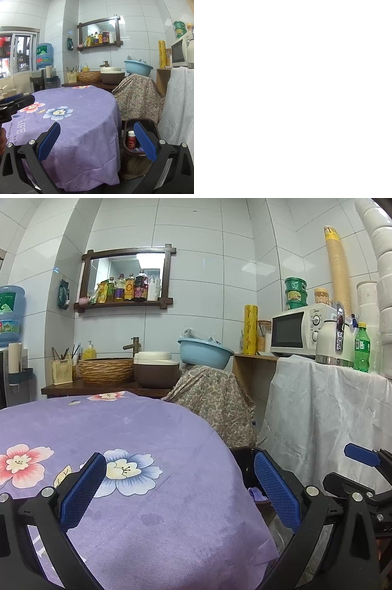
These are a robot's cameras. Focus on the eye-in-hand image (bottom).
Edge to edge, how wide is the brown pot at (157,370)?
232 mm
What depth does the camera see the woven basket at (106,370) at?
927 mm
